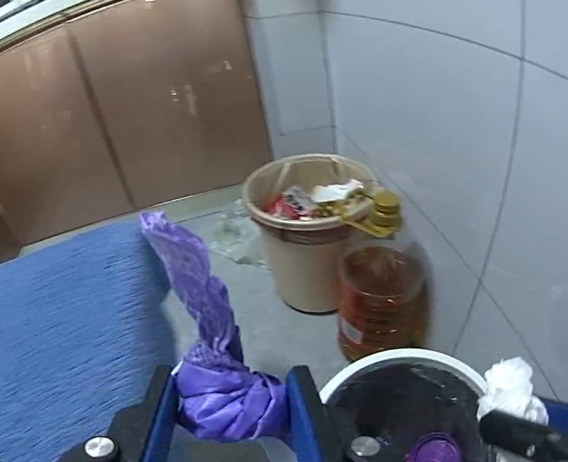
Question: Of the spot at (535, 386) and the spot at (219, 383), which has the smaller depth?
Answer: spot at (219, 383)

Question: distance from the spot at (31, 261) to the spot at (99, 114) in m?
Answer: 0.723

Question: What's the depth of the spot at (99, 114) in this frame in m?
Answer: 0.927

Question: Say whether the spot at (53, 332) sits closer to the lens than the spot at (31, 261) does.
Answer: yes

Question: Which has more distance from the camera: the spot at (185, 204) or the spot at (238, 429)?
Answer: spot at (185, 204)

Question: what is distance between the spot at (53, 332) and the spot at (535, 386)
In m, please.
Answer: 0.525

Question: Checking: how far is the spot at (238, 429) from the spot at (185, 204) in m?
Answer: 1.109

